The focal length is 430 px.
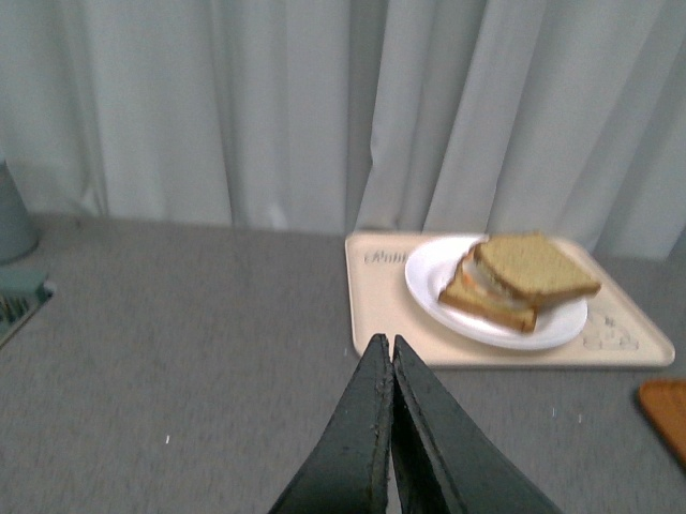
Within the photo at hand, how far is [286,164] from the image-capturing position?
630 millimetres

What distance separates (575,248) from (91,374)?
2.278 feet

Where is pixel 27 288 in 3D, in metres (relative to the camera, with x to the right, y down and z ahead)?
(-0.377, 0.030, 0.507)

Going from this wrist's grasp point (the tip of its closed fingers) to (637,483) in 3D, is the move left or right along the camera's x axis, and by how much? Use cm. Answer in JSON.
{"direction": "right", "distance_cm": 24.7}

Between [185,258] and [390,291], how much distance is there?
0.952ft

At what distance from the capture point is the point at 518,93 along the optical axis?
55.4 centimetres

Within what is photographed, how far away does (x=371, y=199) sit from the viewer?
25.33 inches

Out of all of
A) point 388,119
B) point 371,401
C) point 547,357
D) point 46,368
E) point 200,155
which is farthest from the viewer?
point 200,155

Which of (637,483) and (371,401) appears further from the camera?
(637,483)

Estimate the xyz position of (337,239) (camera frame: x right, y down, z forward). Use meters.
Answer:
(-0.009, -0.038, 0.675)

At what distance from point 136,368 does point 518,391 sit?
0.394 metres

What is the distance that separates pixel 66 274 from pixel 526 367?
58.2cm

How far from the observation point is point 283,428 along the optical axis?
386 millimetres

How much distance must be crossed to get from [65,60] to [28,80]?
56 millimetres

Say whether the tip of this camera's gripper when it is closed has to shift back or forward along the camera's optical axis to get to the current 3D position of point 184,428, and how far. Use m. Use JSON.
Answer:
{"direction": "forward", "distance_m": 0.279}

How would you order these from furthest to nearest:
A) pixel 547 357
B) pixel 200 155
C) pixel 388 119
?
1. pixel 200 155
2. pixel 388 119
3. pixel 547 357

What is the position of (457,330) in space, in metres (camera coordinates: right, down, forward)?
(0.129, 0.076, 0.482)

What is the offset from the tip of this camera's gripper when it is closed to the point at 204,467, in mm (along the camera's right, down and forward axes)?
(-123, 148, 250)

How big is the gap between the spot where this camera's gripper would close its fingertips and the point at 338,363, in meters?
0.364

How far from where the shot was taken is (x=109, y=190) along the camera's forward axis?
65.7 centimetres

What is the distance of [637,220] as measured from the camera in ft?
2.212

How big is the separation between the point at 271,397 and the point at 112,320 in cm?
22.2

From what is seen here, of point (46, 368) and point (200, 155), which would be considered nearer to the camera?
point (46, 368)

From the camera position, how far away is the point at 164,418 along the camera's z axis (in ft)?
1.272

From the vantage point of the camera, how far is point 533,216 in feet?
2.193

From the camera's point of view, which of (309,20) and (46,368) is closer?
(46,368)

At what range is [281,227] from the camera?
689 millimetres
